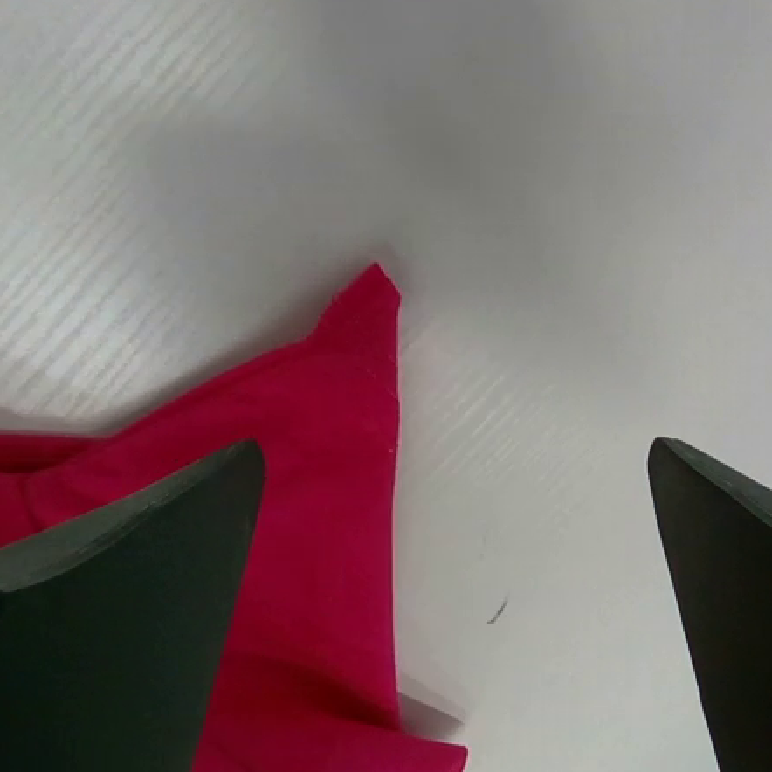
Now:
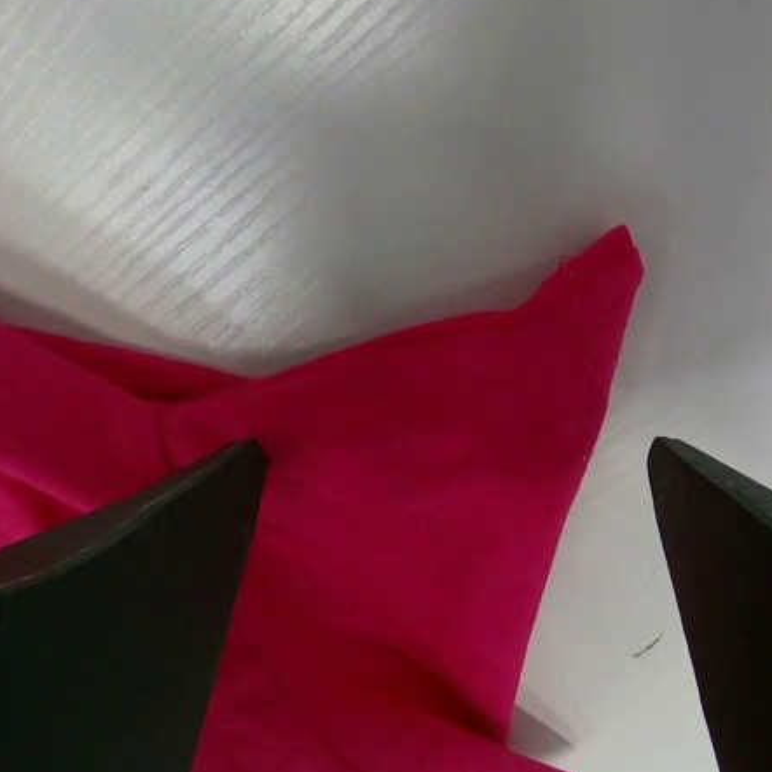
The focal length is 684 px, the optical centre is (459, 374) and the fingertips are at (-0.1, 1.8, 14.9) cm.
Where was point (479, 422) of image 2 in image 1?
[295, 437]
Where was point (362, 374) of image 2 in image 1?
[192, 414]
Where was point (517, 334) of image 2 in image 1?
[308, 361]
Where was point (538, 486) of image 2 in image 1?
[361, 484]
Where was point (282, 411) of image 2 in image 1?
[129, 457]
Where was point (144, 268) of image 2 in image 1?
out of view
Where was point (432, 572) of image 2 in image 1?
[285, 572]
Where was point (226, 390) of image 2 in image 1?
[81, 452]
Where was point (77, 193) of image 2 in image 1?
out of view
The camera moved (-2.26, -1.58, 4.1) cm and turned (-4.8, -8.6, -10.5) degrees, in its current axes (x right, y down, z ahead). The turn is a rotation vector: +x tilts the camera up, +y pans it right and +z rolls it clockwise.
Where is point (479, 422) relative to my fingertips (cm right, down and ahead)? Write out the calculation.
Same point in image 1: (295, 437)
Lens distortion: small
Without the rotation = (295, 437) rotated by (4.8, 8.6, 10.5) degrees = (397, 358)
Shift in x = 397 - 479 = -82 px
Pixels from centre = 397 - 459 = -62 px
Depth = (focal length * move right - pixels from centre * move ahead) / shift = (684 * (-2.26) - (-62) * 4.1) / (-82) = (-1545.84 - (-254.2)) / (-82) = -1291.64 / (-82) = 15.8 cm
Right of the camera = (x - centre x) * depth / focal length = (479 - 459) * 15.8 / 684 = 0.5 cm
Down from the camera = (y - centre y) * depth / focal length = (422 - 374) * 15.8 / 684 = 1.1 cm
Offset = (right, down, depth) - fingertips = (0.5, 1.1, 15.8) - (-0.1, 1.8, 14.9) = (0.6, -0.7, 0.9) cm
Between the fingers? maybe
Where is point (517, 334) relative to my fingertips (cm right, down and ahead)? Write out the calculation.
Same point in image 1: (308, 361)
Lens distortion: small
Without the rotation = (308, 361) rotated by (4.8, 8.6, 10.5) degrees = (422, 287)
Shift in x = 422 - 517 = -95 px
Pixels from centre = 422 - 459 = -37 px
Depth = (focal length * move right - pixels from centre * move ahead) / shift = (684 * (-2.26) - (-37) * 4.1) / (-95) = (-1545.84 - (-151.7)) / (-95) = -1394.14 / (-95) = 14.7 cm
Right of the camera = (x - centre x) * depth / focal length = (517 - 459) * 14.7 / 684 = 1.2 cm
Down from the camera = (y - centre y) * depth / focal length = (334 - 374) * 14.7 / 684 = -0.9 cm
Offset = (right, down, depth) - fingertips = (1.2, -0.9, 14.7) - (-0.1, 1.8, 14.9) = (1.3, -2.7, -0.2) cm
Between the fingers? no
